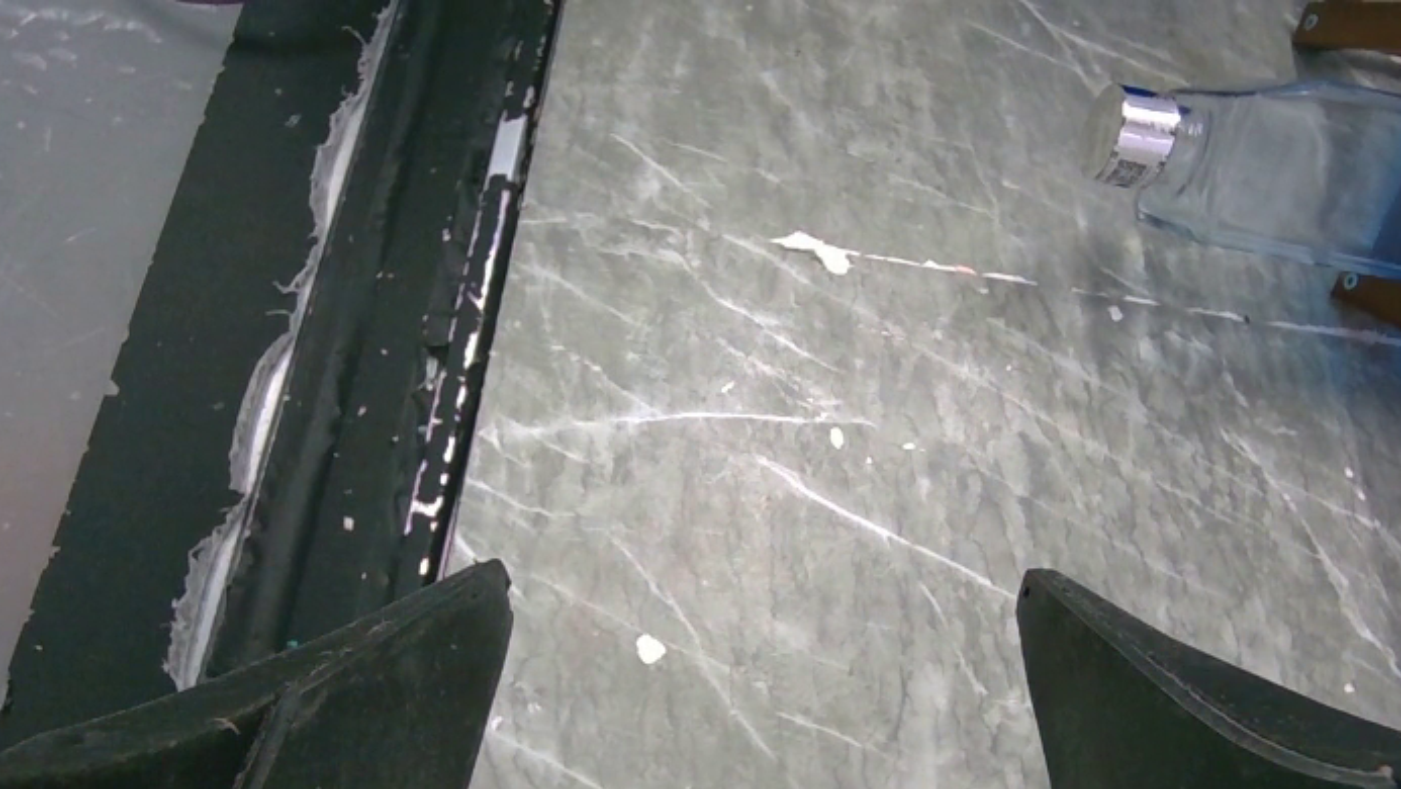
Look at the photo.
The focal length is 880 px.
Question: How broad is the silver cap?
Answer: 32 mm

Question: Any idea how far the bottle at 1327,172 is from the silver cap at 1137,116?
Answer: 75 mm

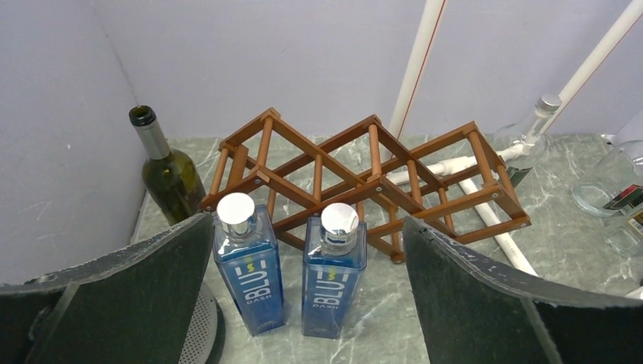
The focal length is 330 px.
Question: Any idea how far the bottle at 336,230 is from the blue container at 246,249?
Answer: 86 mm

